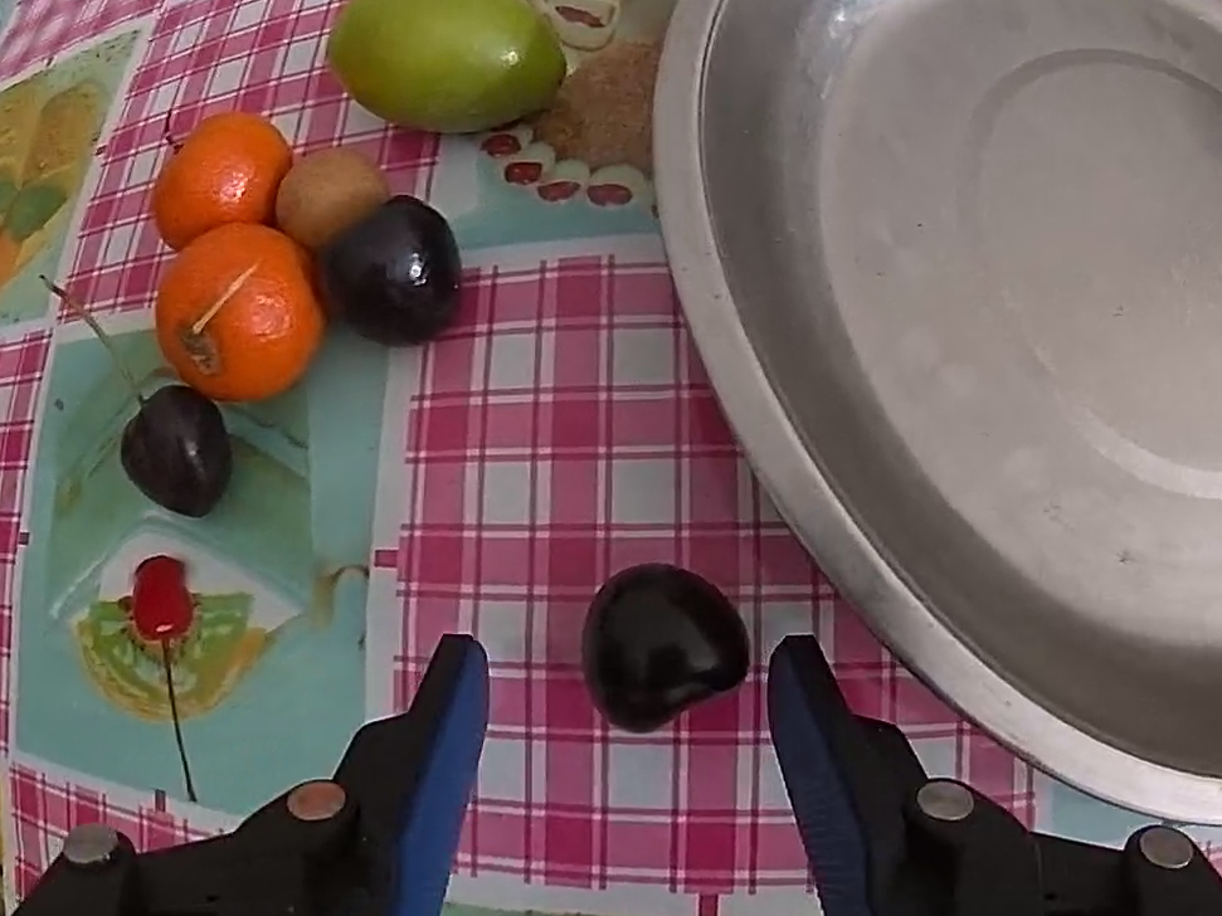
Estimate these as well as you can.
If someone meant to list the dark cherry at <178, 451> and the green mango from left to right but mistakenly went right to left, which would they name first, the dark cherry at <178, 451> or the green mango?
the green mango
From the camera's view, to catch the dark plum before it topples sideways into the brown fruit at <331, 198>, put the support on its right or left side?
left
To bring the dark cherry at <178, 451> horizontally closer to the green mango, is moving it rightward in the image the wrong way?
no
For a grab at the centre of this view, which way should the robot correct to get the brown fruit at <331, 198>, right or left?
left
